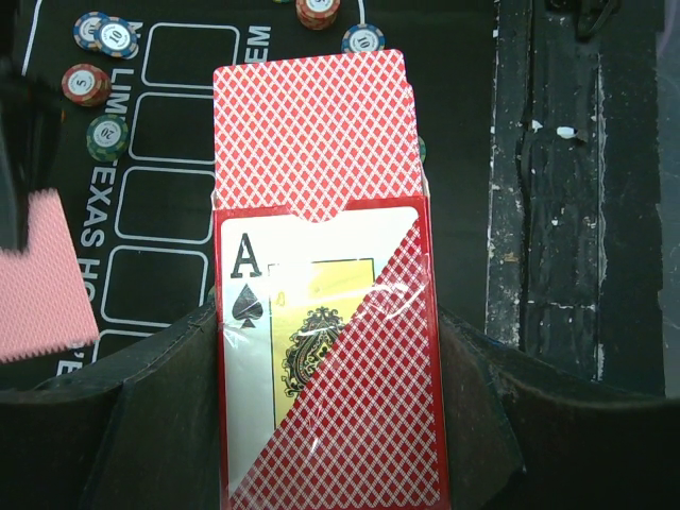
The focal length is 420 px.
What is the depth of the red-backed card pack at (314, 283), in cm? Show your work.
Real size ≈ 6.4 cm
Edges: (215, 287), (433, 279)
Apparent size = √((433 - 215)² + (287 - 279)²) = 218 px
Distance = focal length × real size / apparent size = 420 × 6.4 / 218 = 12.3 cm
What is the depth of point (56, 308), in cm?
23.6
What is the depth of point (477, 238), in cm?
38.1
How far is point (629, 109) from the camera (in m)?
0.399
